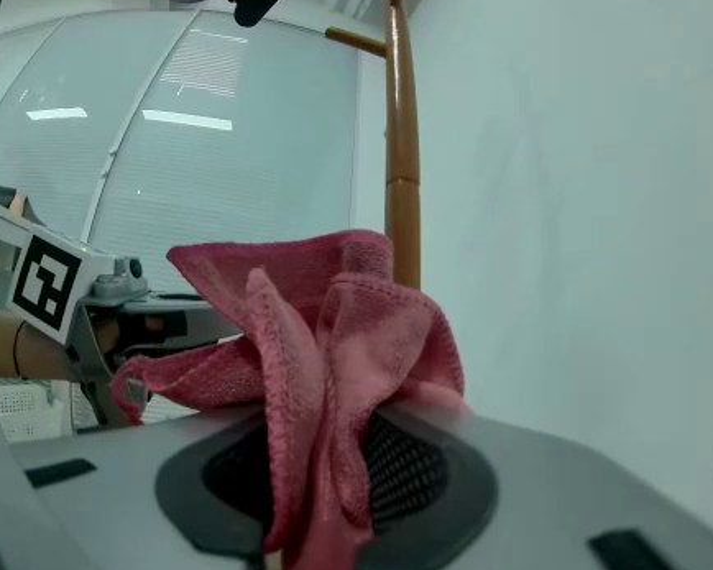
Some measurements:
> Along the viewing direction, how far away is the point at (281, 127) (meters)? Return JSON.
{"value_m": 0.98}
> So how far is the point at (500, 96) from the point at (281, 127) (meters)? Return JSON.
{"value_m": 0.90}
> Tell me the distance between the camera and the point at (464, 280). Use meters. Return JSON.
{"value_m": 0.81}
